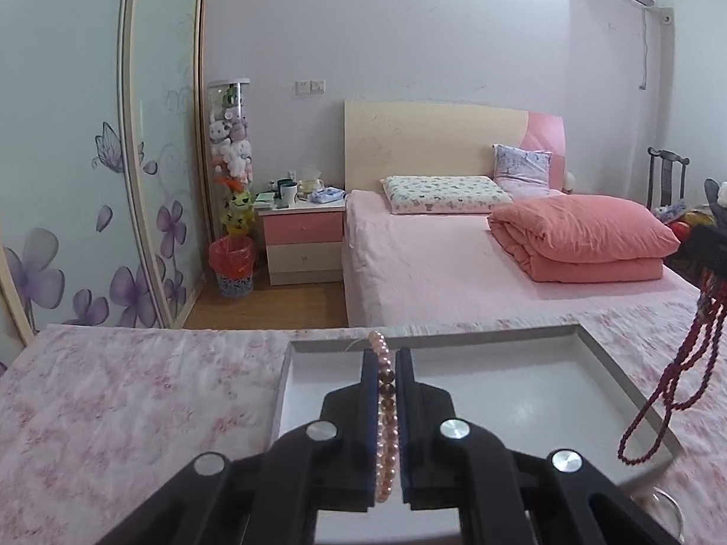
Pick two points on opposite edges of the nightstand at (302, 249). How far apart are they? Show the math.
Physical size ≈ 46.7 cm
Edges: (300, 201), (305, 283)
Apparent size = √((305 − 300)² + (283 − 201)²) = 82 px
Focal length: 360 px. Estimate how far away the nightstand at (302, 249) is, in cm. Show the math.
Depth = focal length × physical size / apparent size = 360 × 46.7 / 82 = 205.0 cm
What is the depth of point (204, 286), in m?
1.975
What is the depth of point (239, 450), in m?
0.257
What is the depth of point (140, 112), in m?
1.163
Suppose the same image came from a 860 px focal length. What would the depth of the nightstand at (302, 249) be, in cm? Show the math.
Depth = focal length × physical size / apparent size = 860 × 46.7 / 82 = 489.8 cm
